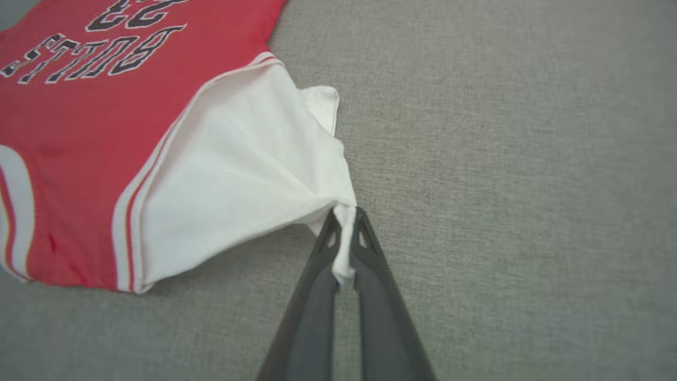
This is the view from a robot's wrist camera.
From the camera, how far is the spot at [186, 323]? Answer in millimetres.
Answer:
119 mm or so.
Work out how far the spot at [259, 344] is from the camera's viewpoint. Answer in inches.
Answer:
About 4.5 in from the camera.
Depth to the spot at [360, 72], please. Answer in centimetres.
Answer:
Roughly 18.1 cm.
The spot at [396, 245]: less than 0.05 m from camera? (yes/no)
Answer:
No.
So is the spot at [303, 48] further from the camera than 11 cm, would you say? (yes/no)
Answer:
Yes.
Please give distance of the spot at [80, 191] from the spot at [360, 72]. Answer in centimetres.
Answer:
Close to 18.7 cm.
